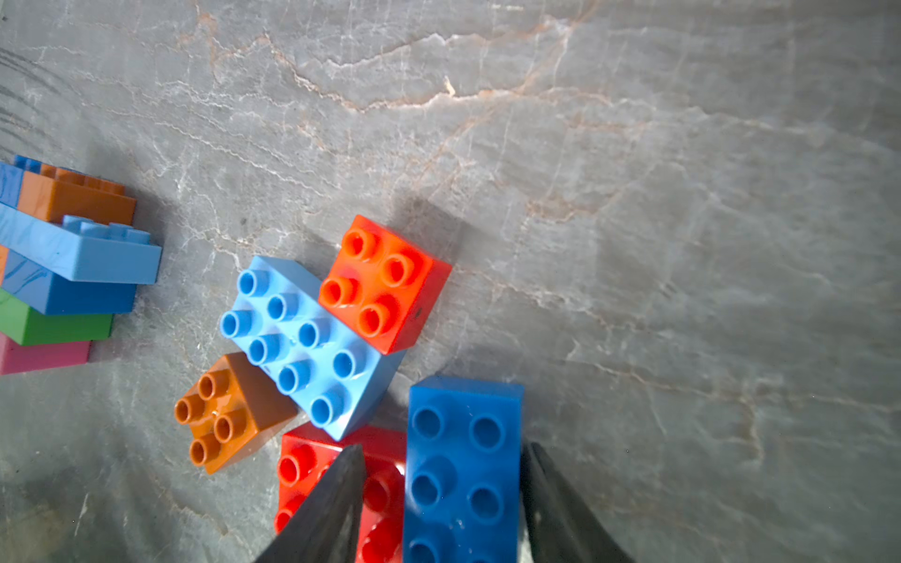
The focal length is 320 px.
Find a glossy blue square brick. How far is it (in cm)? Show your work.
Location: (86, 251)
Edges: (72, 280), (82, 218)
Apparent size = √((82 - 72)² + (280 - 218)²) = 63 px
True size ≈ 2.7 cm
Depth = focal length · true size / apparent size = 320 · 2.7 / 63 = 13.7 cm
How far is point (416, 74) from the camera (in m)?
0.120
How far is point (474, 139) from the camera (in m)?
0.111
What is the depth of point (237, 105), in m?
0.153
